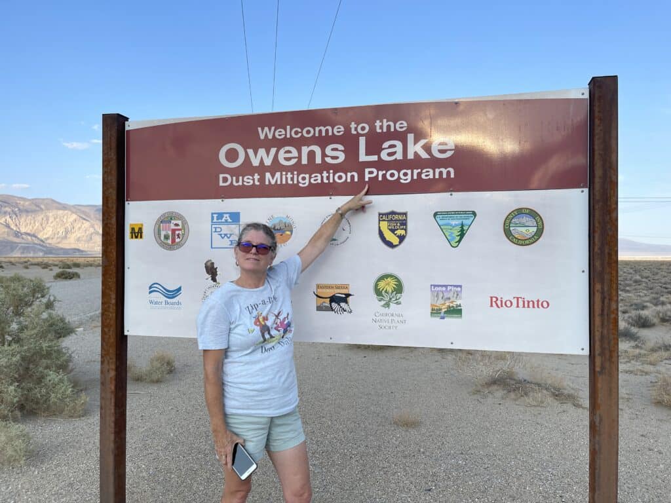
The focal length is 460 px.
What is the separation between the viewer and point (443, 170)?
2.54 m

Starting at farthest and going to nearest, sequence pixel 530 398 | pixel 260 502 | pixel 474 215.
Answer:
pixel 530 398 > pixel 260 502 > pixel 474 215

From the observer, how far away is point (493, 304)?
2.48 metres

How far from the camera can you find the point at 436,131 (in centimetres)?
254

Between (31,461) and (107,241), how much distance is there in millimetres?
2646

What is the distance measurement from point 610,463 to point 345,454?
2690 mm

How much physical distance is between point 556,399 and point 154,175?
5.74 metres

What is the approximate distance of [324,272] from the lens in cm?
272

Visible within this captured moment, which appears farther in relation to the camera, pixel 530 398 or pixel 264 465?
pixel 530 398

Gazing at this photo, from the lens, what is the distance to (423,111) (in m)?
2.56

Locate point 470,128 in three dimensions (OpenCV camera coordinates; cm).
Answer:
(74, -67, 249)

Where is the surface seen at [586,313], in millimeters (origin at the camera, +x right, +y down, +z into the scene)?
(1289, 318, 2354)

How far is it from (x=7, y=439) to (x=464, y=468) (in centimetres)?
404

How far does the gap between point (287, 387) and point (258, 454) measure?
13.0 inches

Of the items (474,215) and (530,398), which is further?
(530,398)

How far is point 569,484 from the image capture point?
3807 millimetres

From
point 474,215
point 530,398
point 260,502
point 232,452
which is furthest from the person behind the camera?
point 530,398

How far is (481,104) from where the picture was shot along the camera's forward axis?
97.8 inches

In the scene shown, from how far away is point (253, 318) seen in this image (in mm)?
2119

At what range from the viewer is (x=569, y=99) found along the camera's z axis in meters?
2.36

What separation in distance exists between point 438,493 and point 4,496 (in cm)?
335

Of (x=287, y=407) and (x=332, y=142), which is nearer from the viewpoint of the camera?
(x=287, y=407)

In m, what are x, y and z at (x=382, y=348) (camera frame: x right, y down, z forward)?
(0.99, 2.04, 9.67)
